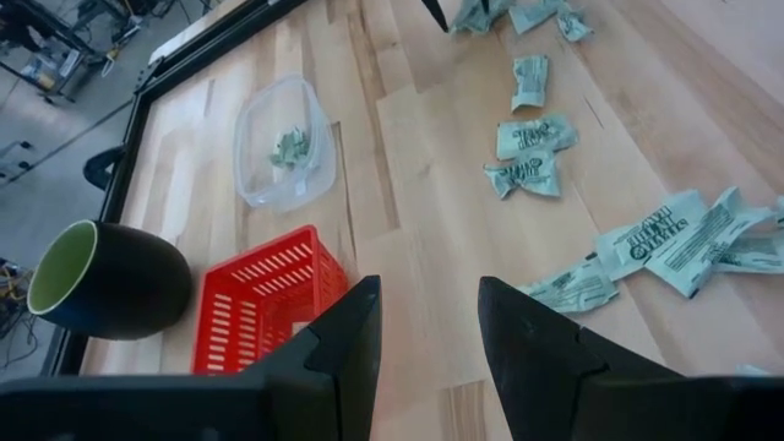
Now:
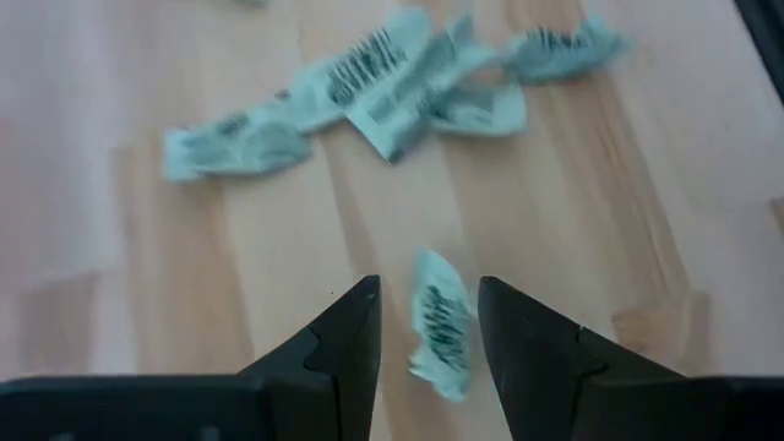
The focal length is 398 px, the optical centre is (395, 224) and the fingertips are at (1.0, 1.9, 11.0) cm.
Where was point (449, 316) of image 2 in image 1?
out of view
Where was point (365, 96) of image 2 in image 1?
[659, 252]
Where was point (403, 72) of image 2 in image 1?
[689, 234]
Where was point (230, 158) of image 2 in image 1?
[566, 302]
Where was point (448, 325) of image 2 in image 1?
out of view
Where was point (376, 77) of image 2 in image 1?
[665, 239]
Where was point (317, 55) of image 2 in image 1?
[610, 229]
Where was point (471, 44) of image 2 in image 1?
[743, 208]
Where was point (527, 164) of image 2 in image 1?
out of view
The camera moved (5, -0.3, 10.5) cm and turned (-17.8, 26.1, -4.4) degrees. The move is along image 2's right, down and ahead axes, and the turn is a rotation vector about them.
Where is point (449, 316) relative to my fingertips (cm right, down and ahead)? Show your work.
In image 1: out of view, so can't triangulate
Depth ≈ 14.3 cm
Right of the camera = (x - centre x) * depth / focal length = (449 - 395) * 14.3 / 398 = 1.9 cm
Down from the camera = (y - centre y) * depth / focal length = (316 - 224) * 14.3 / 398 = 3.3 cm
From the fingertips = (right, down, depth) - fingertips = (1.9, 3.3, 14.3) - (1.0, 1.9, 11.0) = (0.9, 1.4, 3.3) cm
Between the fingers? no
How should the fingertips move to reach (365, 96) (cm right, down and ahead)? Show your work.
In image 1: (659, 252)
Lens distortion: small
Without the rotation = (659, 252) rotated by (17.8, -26.1, 4.4) degrees = (451, 141)
Disparity in x = 451 - 365 = 86 px
Pixels from centre = 451 - 395 = 56 px
Depth = (focal length * move right - pixels from centre * move ahead) / disparity = (398 * 5 - 56 * 10.5) / 86 = (1990 - 588) / 86 = 1402 / 86 = 16.3 cm
Right of the camera = (x - centre x) * depth / focal length = (365 - 395) * 16.3 / 398 = -1.2 cm
Down from the camera = (y - centre y) * depth / focal length = (96 - 224) * 16.3 / 398 = -5.2 cm
From the fingertips = (right, down, depth) - fingertips = (-1.2, -5.2, 16.3) - (1.0, 1.9, 11.0) = (-2.2, -7.1, 5.3) cm
Between the fingers? no
